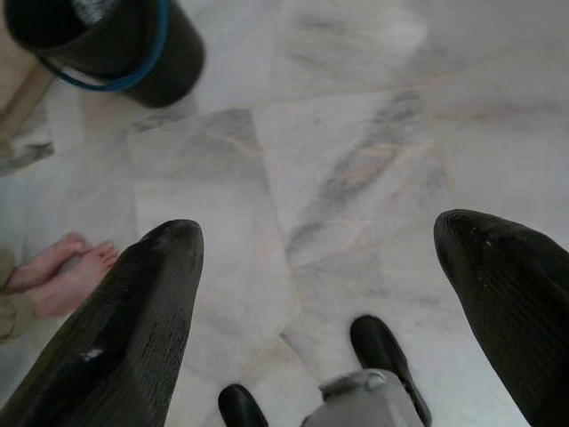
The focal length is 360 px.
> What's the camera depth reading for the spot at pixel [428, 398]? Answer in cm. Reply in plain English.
The range from the camera to the spot at pixel [428, 398] is 57.8 cm.
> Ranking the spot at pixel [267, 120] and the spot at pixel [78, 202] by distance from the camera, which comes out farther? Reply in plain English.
Comparing the spot at pixel [267, 120] with the spot at pixel [78, 202], the object at greater depth is the spot at pixel [78, 202].
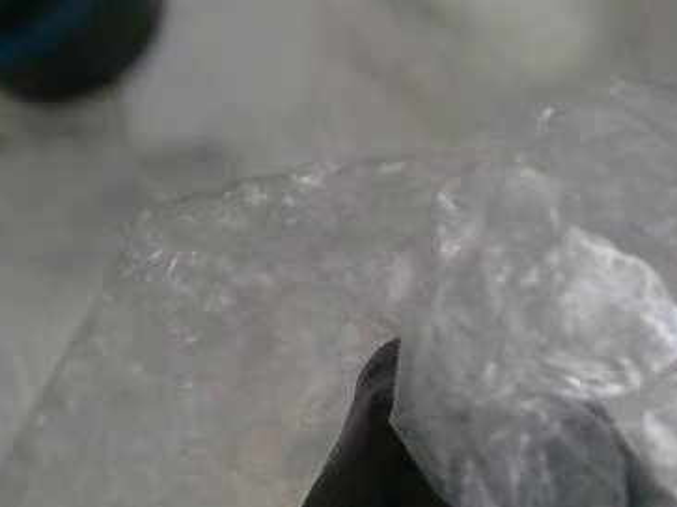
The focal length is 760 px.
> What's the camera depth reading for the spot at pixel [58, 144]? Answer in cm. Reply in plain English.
The range from the camera to the spot at pixel [58, 144] is 81.6 cm.
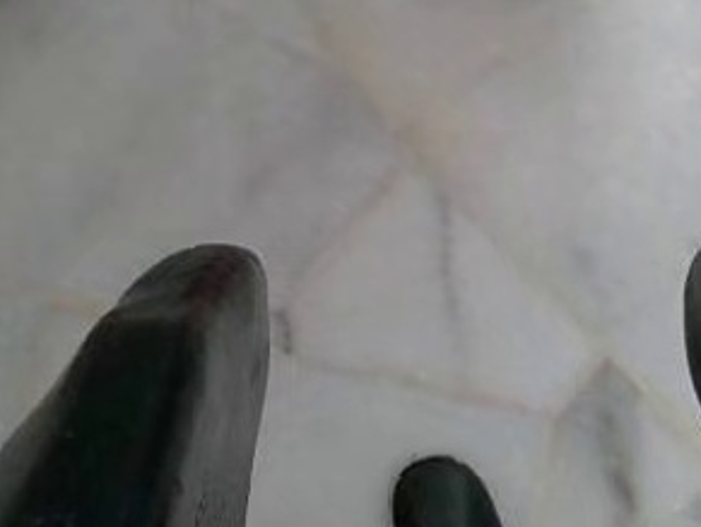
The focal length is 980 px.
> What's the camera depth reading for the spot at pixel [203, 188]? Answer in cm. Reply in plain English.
The range from the camera to the spot at pixel [203, 188] is 72.4 cm.
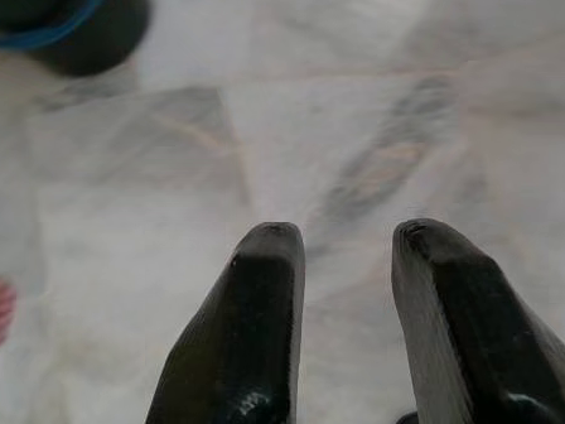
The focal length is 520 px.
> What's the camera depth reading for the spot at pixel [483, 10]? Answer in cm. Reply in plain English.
The range from the camera to the spot at pixel [483, 10] is 77.3 cm.
